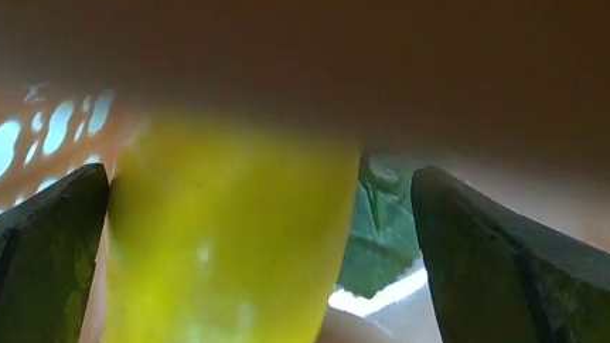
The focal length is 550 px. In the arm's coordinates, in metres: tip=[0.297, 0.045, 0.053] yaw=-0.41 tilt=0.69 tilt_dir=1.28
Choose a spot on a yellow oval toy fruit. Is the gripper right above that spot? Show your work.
Yellow oval toy fruit: pixel (229, 217)
Spot straight below the gripper: (264, 172)
Gap right in the picture: about -0.005 m
Gap up in the picture: about -0.002 m
Picture right, in the arm's axes = (cos(yaw), sin(yaw)) = (cos(-0.41), sin(-0.41)) = (0.917, -0.399)
Picture up, in the arm's axes = (-sin(yaw), cos(yaw)) = (0.399, 0.917)
Move = gap right * picture right + gap up * picture up = -0.005 * (0.917, -0.399) + (-0.002) * (0.399, 0.917) = (-0.005, 0.000) m
Goal = tip + move = (0.297, 0.045) + (-0.005, 0.000) = (0.292, 0.045) m
Distance to move = sqrt((-0.005)^2 + 0.000^2) = 0.005 m
Lined up (within 0.02 m)? 0.005 < 0.02, so yes
